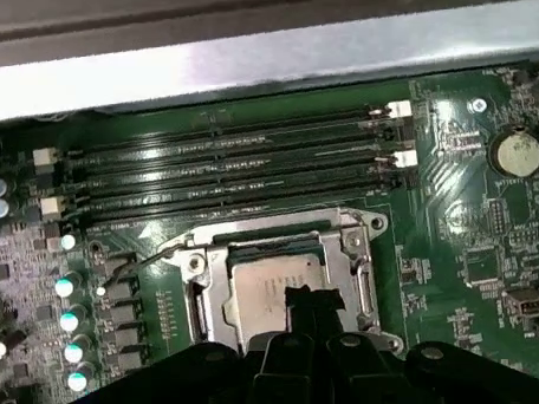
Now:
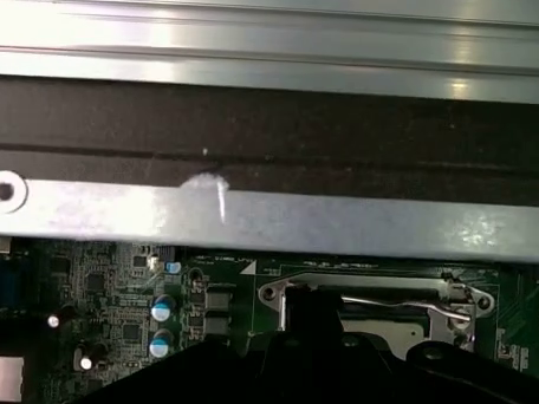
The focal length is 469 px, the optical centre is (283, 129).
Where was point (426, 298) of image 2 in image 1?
[317, 228]
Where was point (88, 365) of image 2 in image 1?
[3, 349]
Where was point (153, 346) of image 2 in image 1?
[63, 321]
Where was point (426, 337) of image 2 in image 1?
[322, 265]
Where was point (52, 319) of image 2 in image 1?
out of view
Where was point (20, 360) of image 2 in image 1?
out of view
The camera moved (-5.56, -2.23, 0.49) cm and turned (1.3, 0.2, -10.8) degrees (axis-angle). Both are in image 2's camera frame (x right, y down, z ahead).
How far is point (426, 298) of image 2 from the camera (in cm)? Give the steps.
Same point in image 1: (317, 228)
Lens distortion: small
Corrected for the turn = (317, 228) rotated by (-1.3, -0.2, 10.8) degrees = (295, 244)
Parallax in x = 295 - 426 = -131 px
Pixels from centre = 295 - 283 = 12 px
Depth = (focal length · move right - pixels from centre · move ahead) / parallax = (469 · (-5.56) - 12 · 0.49) / (-131) = (-2607.64 - 5.88) / (-131) = -2613.52 / (-131) = 20.0 cm
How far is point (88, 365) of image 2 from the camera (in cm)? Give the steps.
Same point in image 1: (3, 349)
Lens distortion: small
Corrected for the turn = (3, 349) rotated by (-1.3, -0.2, 10.8) degrees = (-40, 305)
Parallax in x = -40 - 88 = -128 px
Pixels from centre = -40 - 283 = -323 px
Depth = (focal length · move right - pixels from centre · move ahead) / parallax = (469 · (-5.56) - (-323) · 0.49) / (-128) = (-2607.64 - (-158.27)) / (-128) = -2449.37 / (-128) = 19.1 cm
